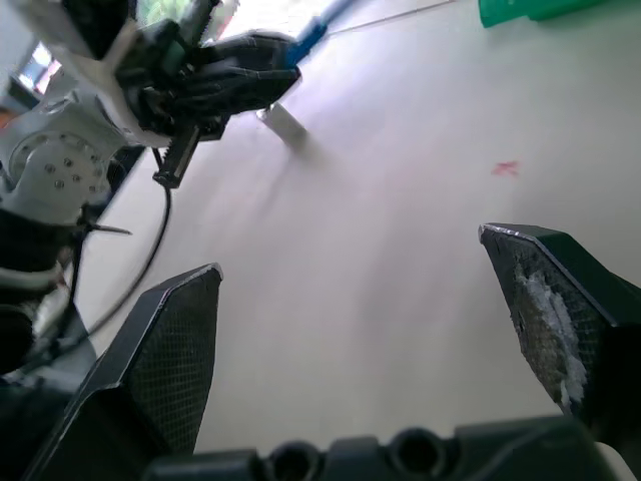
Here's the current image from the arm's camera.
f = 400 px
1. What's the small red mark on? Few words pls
the pale table surface
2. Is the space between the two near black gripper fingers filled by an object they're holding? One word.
No
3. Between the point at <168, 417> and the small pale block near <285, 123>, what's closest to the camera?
The point at <168, 417>
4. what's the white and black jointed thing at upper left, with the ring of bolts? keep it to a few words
another robot arm with a gripper
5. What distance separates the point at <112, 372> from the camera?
60 millimetres
